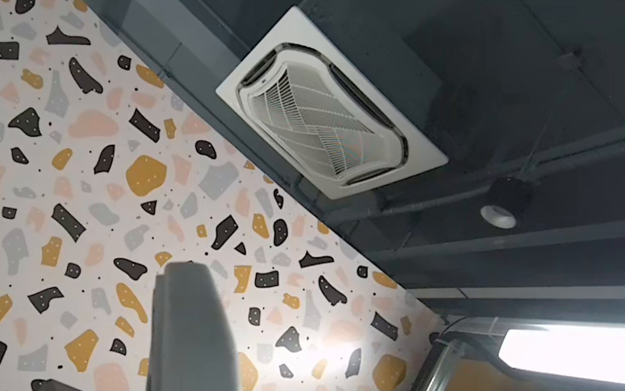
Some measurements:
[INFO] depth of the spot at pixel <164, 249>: 768 mm
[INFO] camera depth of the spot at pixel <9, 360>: 616 mm
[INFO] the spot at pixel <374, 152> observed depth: 2769 mm
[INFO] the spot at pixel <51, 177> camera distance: 691 mm
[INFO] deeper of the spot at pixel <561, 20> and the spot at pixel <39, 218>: the spot at pixel <561, 20>
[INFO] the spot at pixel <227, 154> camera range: 858 mm
